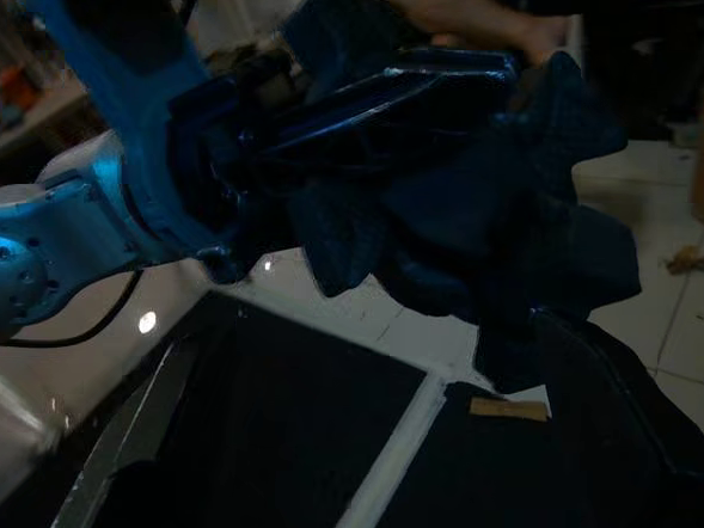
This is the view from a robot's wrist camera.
how far away is pixel (x=29, y=234) from the camera in this shot
Report lengths in mm. Digits only.
170
Using depth, how far is pixel (x=29, y=234) from pixel (x=187, y=120), in mm? Digits only.
78
How much farther off is pixel (x=112, y=109) than pixel (x=255, y=147), in mm? Digits only.
23
What's the depth of pixel (x=164, y=81) in this frame, in mm? Digits only.
153
the depth at pixel (x=173, y=32), in mm? Digits only.
155
For this image, determine the depth of pixel (x=187, y=120). Report lengths in mm. Digits only.
141
What distance separates pixel (x=146, y=225) from the camera, in mm? Digits only.
151
